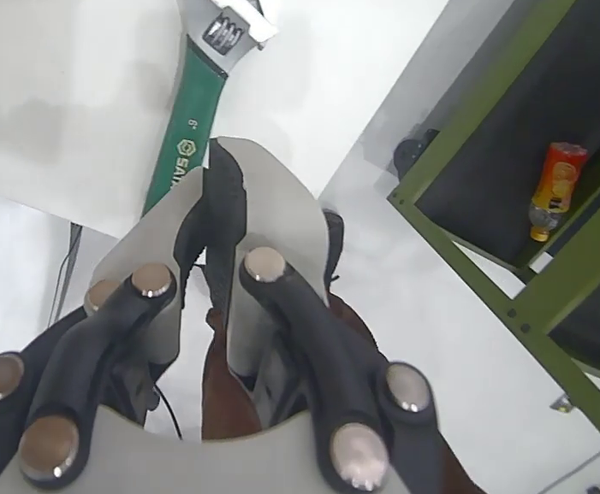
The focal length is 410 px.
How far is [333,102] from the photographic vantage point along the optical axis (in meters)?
0.177

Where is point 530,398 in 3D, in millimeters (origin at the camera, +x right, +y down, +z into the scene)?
(730, 487, 1560)

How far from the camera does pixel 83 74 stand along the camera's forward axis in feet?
0.468

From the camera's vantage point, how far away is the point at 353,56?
0.167m

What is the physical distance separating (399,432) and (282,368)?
0.077 feet

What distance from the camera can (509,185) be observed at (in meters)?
0.865

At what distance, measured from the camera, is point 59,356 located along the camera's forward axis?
67 mm

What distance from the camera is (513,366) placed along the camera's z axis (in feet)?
4.705

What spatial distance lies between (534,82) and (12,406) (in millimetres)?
873

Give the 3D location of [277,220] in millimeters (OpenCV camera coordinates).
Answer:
(-6, -6, 101)

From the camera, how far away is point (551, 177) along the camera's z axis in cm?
86.4

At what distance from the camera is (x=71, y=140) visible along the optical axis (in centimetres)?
15.7

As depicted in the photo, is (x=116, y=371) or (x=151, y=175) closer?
(x=116, y=371)

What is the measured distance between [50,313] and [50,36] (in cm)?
54.1

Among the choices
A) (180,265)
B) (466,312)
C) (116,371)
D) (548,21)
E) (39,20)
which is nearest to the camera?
(116,371)

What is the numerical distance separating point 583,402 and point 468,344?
0.839 metres

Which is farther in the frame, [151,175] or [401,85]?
[401,85]

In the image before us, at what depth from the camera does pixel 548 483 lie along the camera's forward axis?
1934 mm

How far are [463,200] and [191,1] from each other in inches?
31.24

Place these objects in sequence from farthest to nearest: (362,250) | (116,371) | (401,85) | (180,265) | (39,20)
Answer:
(362,250), (401,85), (39,20), (180,265), (116,371)

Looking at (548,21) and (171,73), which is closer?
(171,73)

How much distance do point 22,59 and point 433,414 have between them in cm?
17.3

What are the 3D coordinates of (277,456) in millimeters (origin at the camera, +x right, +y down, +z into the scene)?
(-4, 30, 65)
